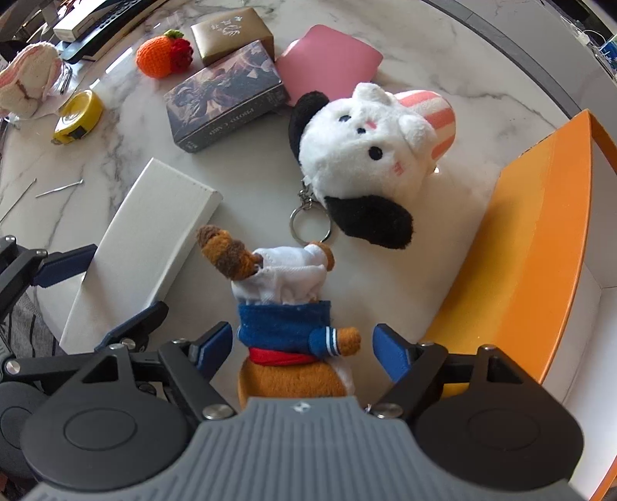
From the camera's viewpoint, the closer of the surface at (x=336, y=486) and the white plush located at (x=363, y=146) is the surface at (x=336, y=486).
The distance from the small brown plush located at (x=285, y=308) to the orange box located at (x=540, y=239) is 13.4 cm.
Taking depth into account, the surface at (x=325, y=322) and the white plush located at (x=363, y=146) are 8.7 cm apart.
